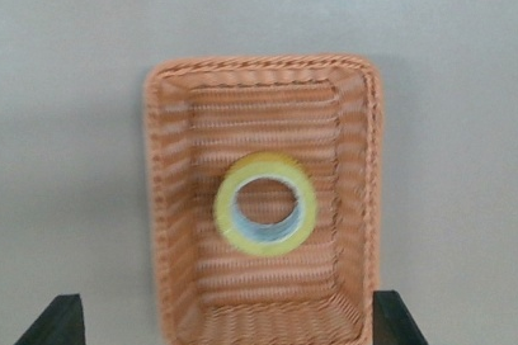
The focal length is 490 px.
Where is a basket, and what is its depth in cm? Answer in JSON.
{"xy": [230, 305], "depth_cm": 61.3}
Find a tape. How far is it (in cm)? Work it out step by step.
Position in the image: (259, 240)
Endpoints: (265, 152), (265, 255)
Size in pixels = 255 - 152 = 103 px
Actual size ≈ 11.8 cm
Depth = focal length · actual size / size in pixels = 490 · 11.8 / 103 = 56.1 cm
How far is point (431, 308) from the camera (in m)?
0.609
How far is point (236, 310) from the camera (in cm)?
61.1
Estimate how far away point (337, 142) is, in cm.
57.1
